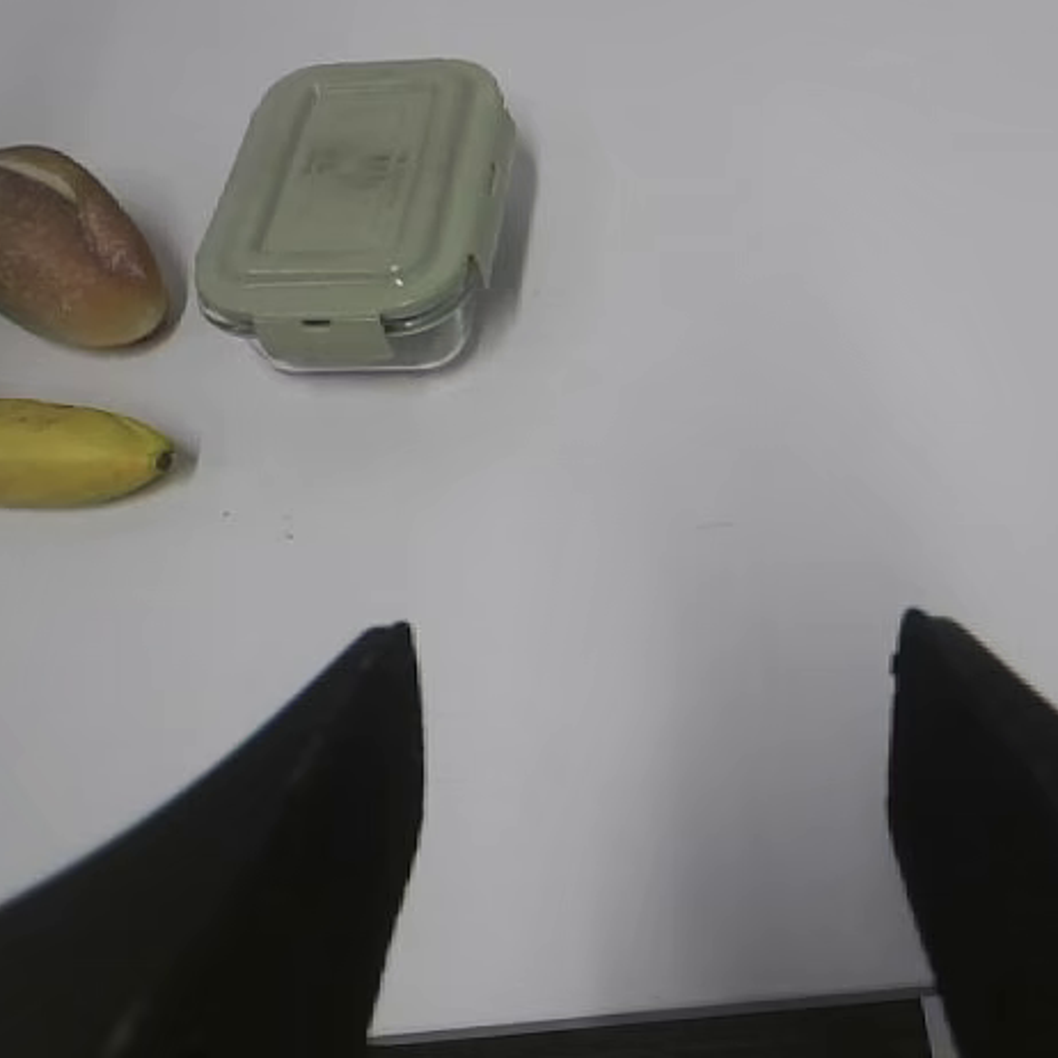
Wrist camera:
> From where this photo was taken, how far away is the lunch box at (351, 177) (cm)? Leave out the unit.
42.6
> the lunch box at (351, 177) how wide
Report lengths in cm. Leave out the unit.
10.9
